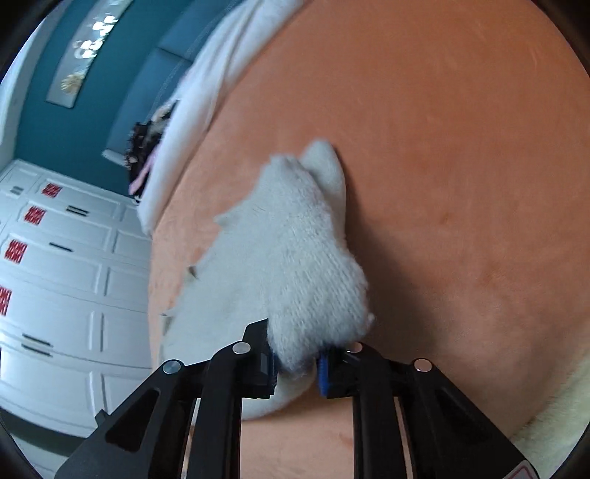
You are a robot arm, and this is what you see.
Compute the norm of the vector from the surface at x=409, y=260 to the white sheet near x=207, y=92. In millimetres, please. about 942 mm
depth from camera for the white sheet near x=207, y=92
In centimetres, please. about 70.0 cm
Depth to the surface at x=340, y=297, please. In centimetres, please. about 9.1 cm
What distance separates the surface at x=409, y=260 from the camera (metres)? about 0.138 m
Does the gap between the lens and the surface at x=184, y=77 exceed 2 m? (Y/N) N
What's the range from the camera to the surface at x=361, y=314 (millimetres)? about 88 mm
